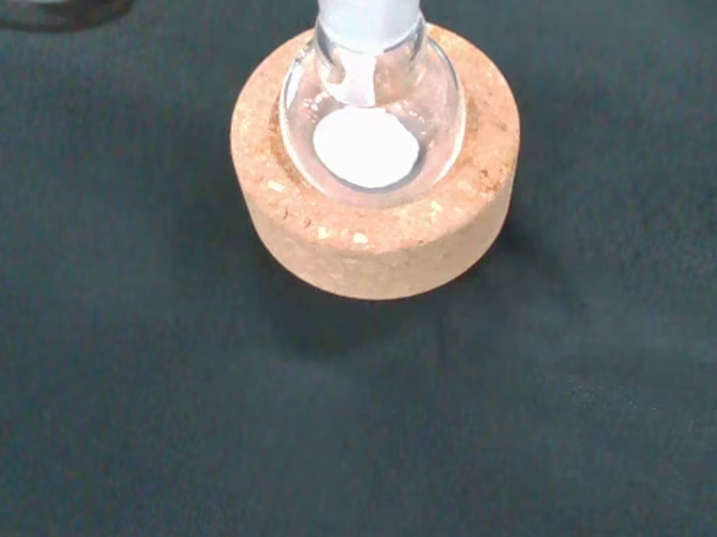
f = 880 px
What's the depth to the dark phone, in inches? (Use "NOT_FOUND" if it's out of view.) NOT_FOUND
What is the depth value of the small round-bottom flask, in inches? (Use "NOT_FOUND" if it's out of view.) 8.8
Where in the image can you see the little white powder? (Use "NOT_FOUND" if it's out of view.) 367,146
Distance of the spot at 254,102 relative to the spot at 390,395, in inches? 3.5
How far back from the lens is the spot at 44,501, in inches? 8.9
